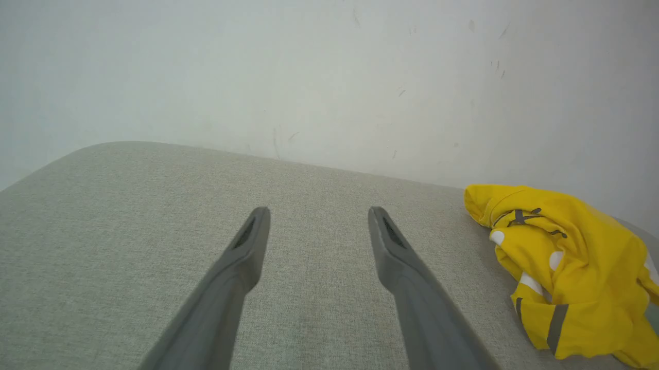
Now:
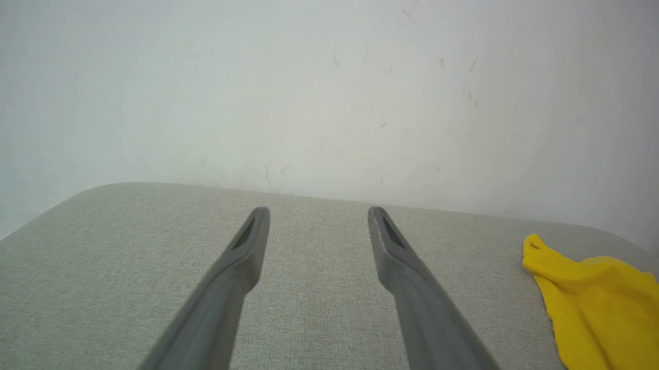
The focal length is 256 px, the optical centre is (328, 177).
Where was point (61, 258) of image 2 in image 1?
[57, 212]
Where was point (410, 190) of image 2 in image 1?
[423, 165]
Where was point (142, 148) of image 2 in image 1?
[145, 106]
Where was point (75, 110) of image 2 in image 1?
[74, 62]
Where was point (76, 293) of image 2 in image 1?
[72, 249]
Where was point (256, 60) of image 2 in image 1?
[267, 13]
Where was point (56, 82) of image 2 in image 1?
[53, 31]
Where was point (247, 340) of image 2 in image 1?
[253, 306]
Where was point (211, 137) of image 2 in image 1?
[217, 97]
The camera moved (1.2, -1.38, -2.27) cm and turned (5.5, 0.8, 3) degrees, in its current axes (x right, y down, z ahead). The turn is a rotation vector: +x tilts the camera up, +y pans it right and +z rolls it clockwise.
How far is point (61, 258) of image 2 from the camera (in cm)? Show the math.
In image 1: (57, 212)
Lens distortion: too large to triangulate
Depth ~ 25.5 cm
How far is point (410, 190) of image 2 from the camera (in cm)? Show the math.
In image 1: (423, 165)
Lens distortion: small
Corrected for the turn = (423, 165) rotated by (-5.5, -0.8, -3) degrees = (419, 185)
Disparity in x = 419 - 410 = 9 px, too small to triangulate
Depth ~ 60.8 cm
